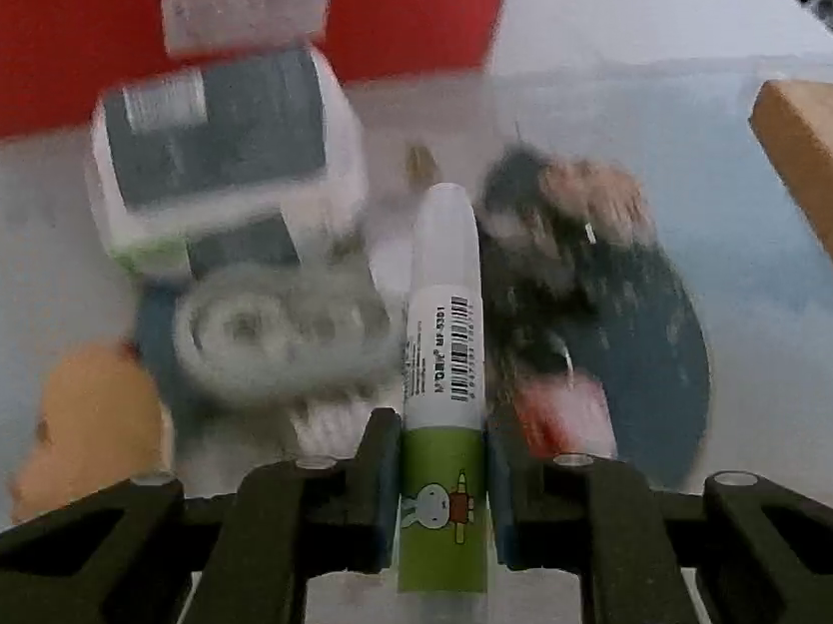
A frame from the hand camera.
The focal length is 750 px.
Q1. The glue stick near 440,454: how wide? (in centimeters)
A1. around 1.6 cm

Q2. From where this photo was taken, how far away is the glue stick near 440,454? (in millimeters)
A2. around 139 mm

